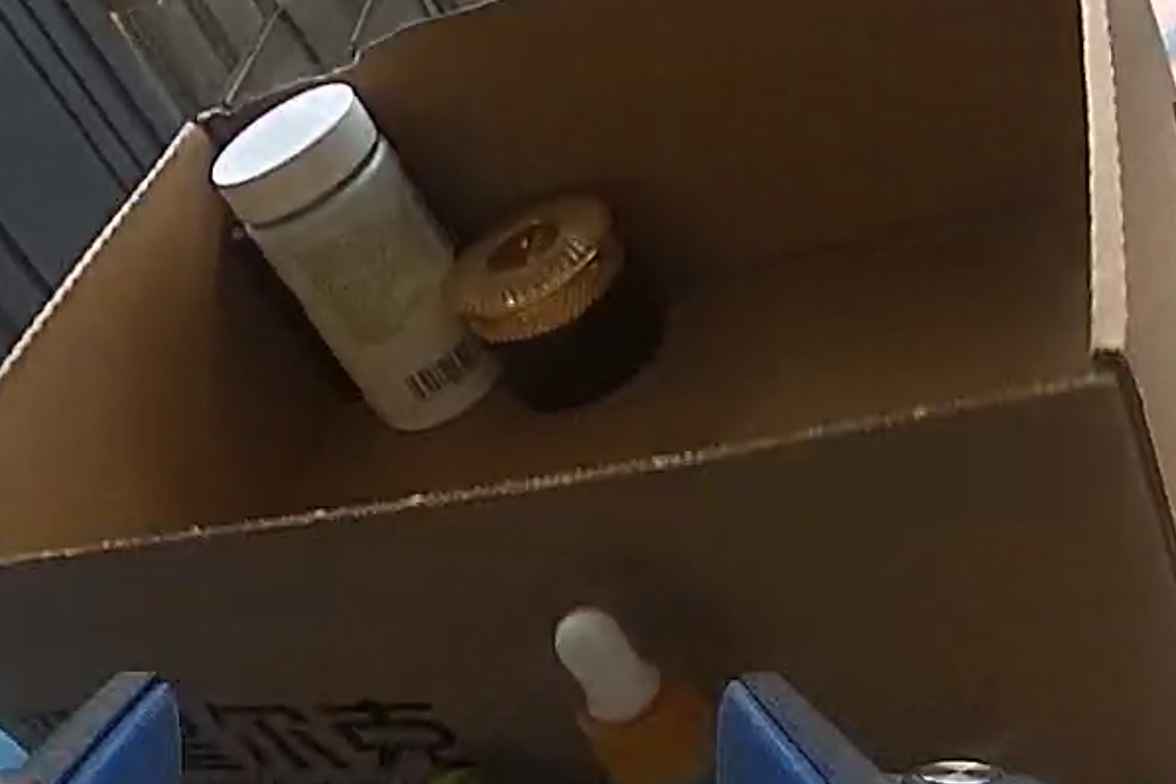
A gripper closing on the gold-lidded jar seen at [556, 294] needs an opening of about 5cm.
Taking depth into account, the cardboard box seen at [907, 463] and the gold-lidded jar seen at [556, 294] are 22cm apart.
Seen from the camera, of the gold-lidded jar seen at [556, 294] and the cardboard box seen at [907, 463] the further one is the gold-lidded jar.
